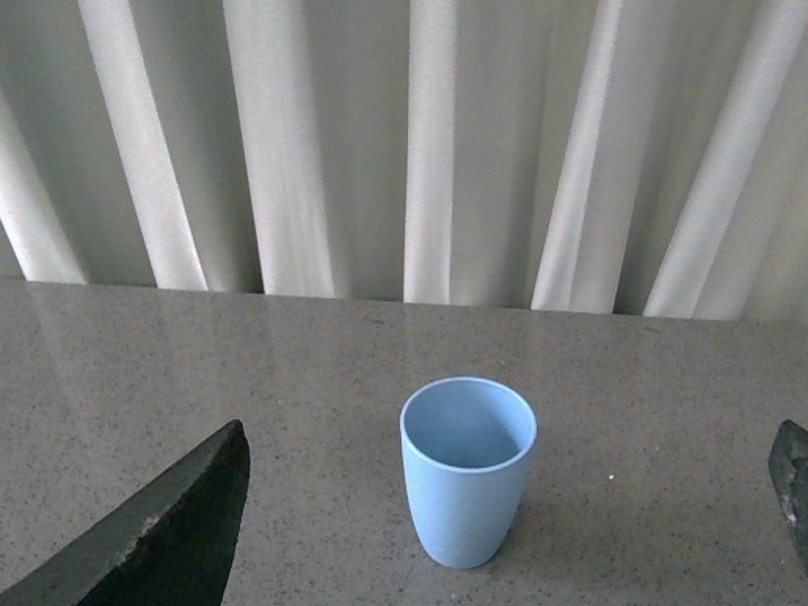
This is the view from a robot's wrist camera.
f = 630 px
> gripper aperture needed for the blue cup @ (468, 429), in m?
I'd estimate 0.069 metres.
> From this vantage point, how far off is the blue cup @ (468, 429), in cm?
I'd say 40.9 centimetres.
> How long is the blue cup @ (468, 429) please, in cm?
I'd say 11.8 centimetres.
